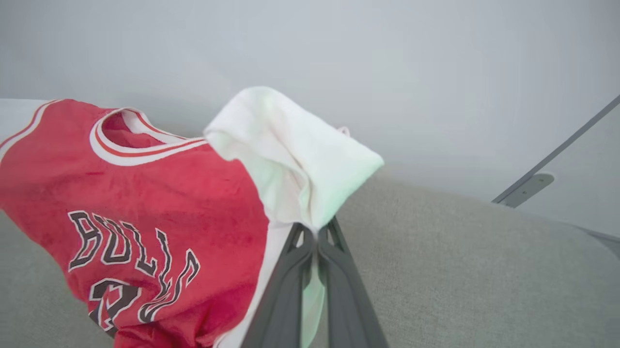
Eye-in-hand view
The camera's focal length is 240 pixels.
Q: Tell me the distance between the camera and the spot at pixel (92, 244).
A: 21.3cm
Q: Ranking the spot at pixel (132, 75) and the spot at pixel (194, 51) by distance from the camera, which comes out farther?
A: the spot at pixel (132, 75)
Q: How much greater is the camera distance to the spot at pixel (68, 78) than to the spot at pixel (432, 139)?
A: 12.2cm
Q: Tell me how far into the scene the spot at pixel (76, 67) sits, measured from the camera.
A: 55.0cm
